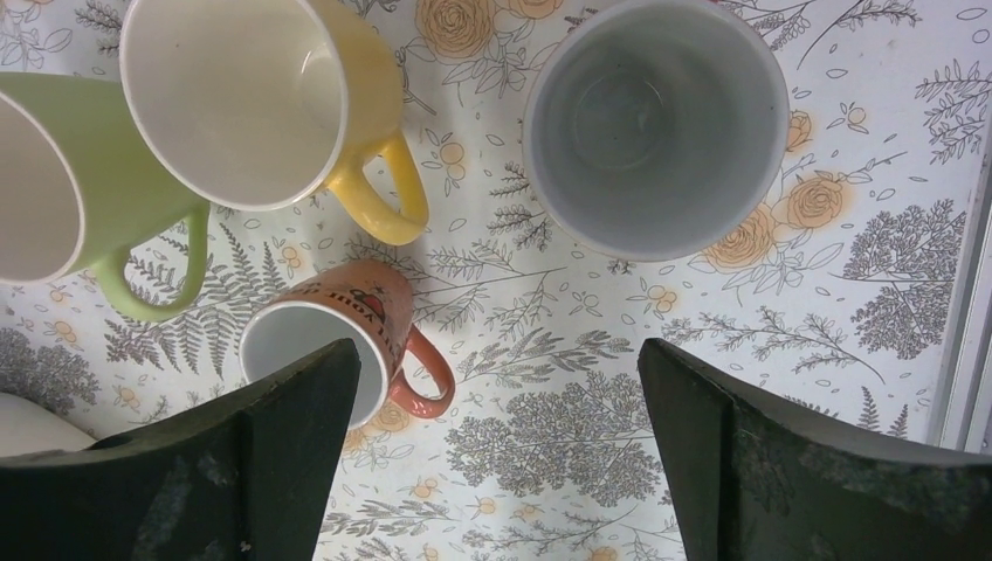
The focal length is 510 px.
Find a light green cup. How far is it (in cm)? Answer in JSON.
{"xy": [91, 195], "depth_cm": 19.2}
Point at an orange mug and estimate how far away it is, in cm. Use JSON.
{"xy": [352, 303], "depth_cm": 22.0}
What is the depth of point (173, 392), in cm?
35.1
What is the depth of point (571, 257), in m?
0.28
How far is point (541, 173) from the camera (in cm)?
16.8
